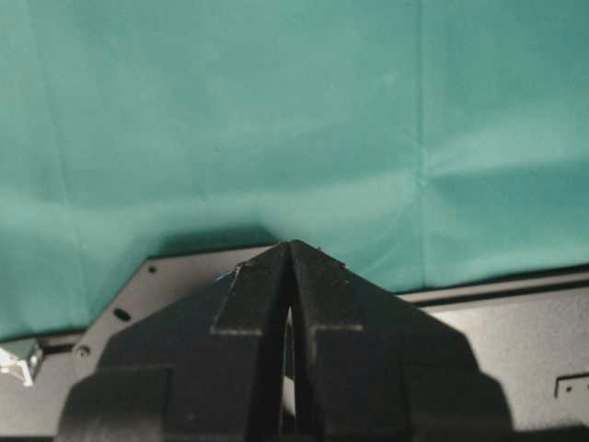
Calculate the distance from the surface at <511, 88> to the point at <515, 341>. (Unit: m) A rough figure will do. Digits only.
0.20
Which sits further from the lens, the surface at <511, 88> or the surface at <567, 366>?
surface at <567, 366>
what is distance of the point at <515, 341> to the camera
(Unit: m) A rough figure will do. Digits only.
0.48
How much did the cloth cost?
I can't tell the cloth's price from the photo.
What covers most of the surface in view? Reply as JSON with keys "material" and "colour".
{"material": "cloth", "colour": "teal green"}
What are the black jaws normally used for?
Gripping and holding objects
